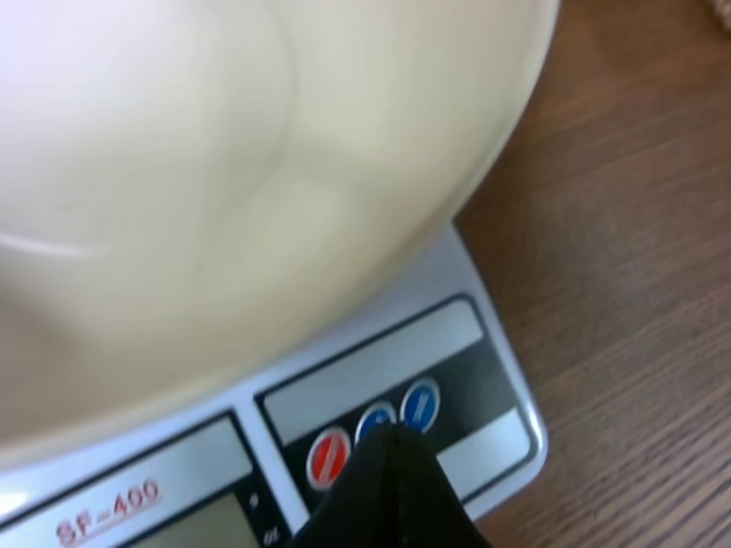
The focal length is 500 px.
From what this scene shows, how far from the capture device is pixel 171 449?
122 mm

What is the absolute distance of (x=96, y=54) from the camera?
0.402ft

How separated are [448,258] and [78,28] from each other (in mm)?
110

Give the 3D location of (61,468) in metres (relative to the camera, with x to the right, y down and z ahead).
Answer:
(-0.069, 0.044, 0.117)

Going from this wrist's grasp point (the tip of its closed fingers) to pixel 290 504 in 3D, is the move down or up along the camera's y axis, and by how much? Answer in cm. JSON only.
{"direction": "down", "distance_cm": 2.5}

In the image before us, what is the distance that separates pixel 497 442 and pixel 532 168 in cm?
10.1

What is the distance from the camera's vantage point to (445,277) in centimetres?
14.4

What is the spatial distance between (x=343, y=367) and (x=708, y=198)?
172mm

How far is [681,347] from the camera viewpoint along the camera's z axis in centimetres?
17.9

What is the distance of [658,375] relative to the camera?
0.175 metres

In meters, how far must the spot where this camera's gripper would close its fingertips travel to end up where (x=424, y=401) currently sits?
0.045

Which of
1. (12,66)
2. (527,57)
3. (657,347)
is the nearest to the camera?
(527,57)

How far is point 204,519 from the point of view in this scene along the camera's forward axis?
122mm

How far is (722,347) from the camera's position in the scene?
18.3 centimetres

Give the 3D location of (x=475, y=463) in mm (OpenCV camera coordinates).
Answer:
(32, 55, 140)

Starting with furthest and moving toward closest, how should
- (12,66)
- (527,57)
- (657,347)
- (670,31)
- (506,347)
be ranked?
(670,31)
(657,347)
(506,347)
(12,66)
(527,57)

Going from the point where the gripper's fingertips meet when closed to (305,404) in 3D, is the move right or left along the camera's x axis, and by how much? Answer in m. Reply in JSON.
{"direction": "left", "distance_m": 0.021}

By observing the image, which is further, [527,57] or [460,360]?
[460,360]

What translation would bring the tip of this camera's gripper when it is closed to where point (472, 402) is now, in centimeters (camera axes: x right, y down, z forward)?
(2.5, 0.3, 4.7)

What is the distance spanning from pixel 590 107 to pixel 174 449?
0.190m

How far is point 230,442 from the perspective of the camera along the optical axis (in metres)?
0.125

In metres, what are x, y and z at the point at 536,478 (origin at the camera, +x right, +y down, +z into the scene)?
(0.057, 0.068, 0.159)

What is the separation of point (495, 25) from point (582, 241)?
12.0 centimetres

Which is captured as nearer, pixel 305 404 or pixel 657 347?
pixel 305 404

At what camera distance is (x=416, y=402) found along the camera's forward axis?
0.138 m

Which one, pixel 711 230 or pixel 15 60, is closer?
pixel 15 60
